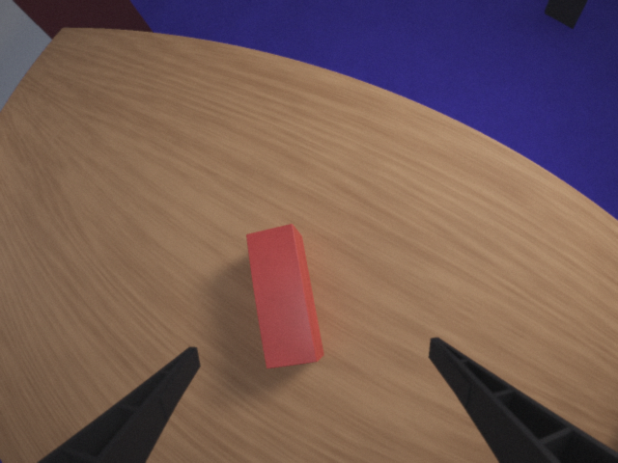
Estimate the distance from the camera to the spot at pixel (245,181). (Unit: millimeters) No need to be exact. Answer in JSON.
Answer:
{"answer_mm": 296}
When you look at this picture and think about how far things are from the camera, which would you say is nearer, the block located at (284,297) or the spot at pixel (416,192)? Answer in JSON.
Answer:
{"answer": "block located at (284,297)"}
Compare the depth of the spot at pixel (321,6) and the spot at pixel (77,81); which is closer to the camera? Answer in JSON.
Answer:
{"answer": "spot at pixel (77,81)"}
